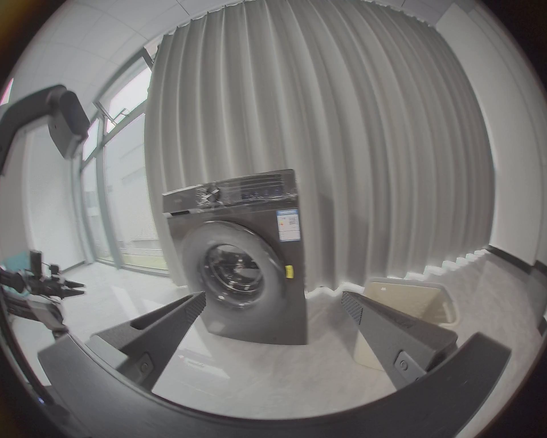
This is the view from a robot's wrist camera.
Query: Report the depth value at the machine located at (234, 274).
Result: 0.664 meters
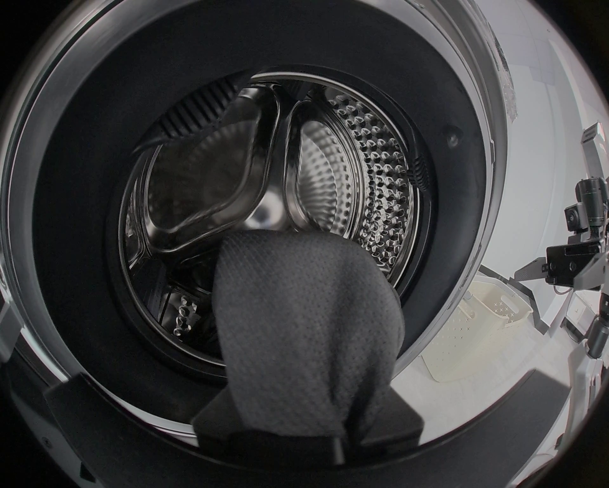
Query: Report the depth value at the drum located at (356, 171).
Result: 0.383 meters
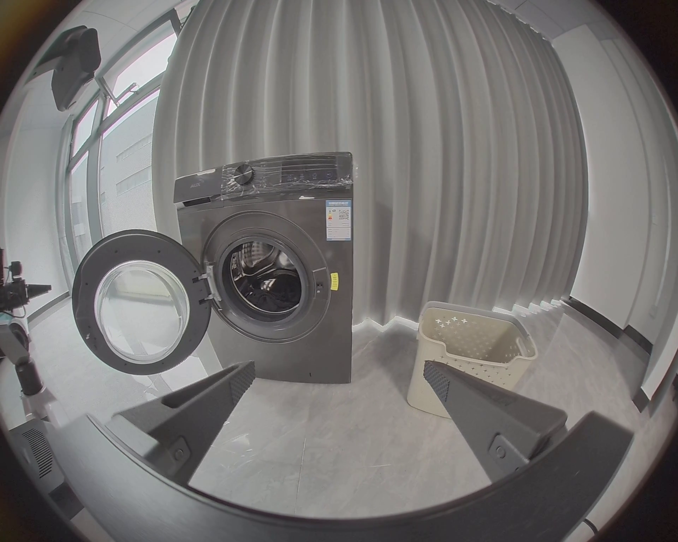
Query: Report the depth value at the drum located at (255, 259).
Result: 0.813 meters
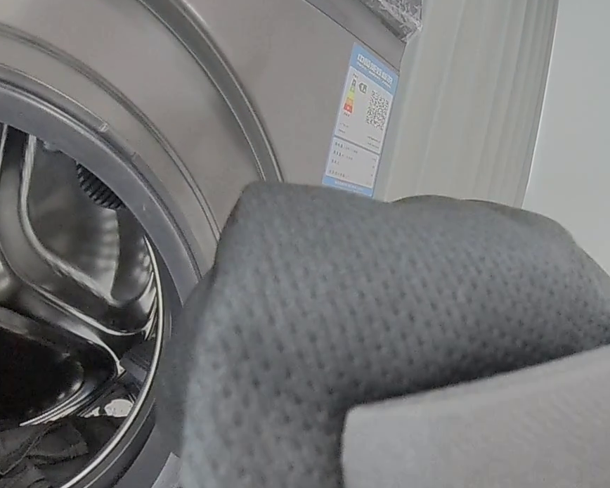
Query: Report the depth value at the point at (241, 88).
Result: 0.208 meters
